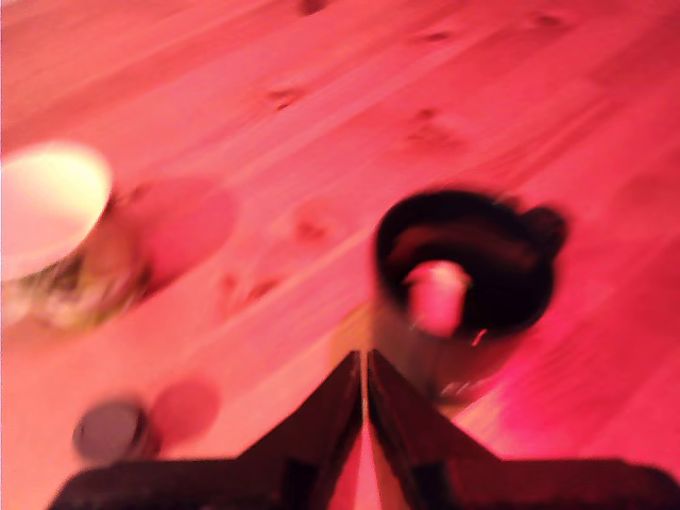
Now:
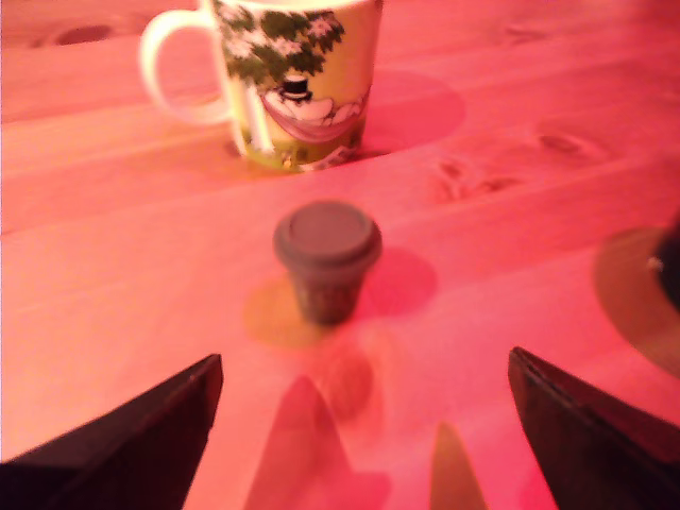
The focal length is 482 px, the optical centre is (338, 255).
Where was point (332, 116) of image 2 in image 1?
[108, 292]
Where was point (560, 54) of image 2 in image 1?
[316, 115]
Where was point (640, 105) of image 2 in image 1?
[376, 163]
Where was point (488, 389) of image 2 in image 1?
hidden
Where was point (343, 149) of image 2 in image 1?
[135, 295]
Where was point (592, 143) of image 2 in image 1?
[336, 220]
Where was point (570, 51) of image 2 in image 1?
[324, 108]
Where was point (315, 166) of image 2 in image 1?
[116, 316]
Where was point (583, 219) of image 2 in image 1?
[326, 305]
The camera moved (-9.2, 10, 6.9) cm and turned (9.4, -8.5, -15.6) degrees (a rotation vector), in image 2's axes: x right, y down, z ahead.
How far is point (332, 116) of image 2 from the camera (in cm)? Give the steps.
Match in image 1: (108, 292)
Lens distortion: small
Corrected for the turn = (108, 292) rotated by (-9.4, 8.5, 15.6) degrees = (175, 316)
Disparity in y = 316 - 116 = 200 px
Pixels from centre = 316 - 255 = 61 px
Depth = (focal length · move down - pixels from centre · move ahead) / disparity = (482 · 10 - 61 · 6.9) / 200 = (4820 - 420.9) / 200 = 4399.1 / 200 = 22.0 cm
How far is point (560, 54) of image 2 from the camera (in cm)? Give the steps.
Match in image 1: (316, 115)
Lens distortion: small
Corrected for the turn = (316, 115) rotated by (-9.4, 8.5, 15.6) degrees = (414, 205)
Disparity in y = 205 - 54 = 151 px
Pixels from centre = 205 - 255 = -50 px
Depth = (focal length · move down - pixels from centre · move ahead) / disparity = (482 · 10 - (-50) · 6.9) / 151 = (4820 - (-345)) / 151 = 5165 / 151 = 34.2 cm
